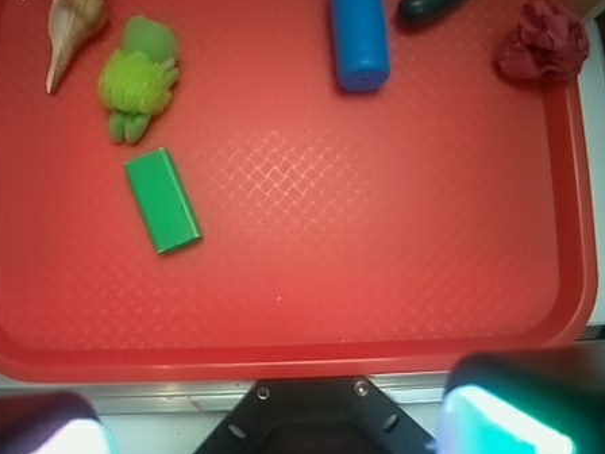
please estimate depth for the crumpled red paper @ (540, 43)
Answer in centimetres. 28.0 cm
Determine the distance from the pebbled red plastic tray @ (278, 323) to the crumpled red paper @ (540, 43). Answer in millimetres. 240 mm
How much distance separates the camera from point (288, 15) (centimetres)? 31.4 cm
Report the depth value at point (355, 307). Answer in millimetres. 288 mm
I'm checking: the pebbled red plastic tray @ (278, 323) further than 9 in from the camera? yes
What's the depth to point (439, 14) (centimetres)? 30.9 cm
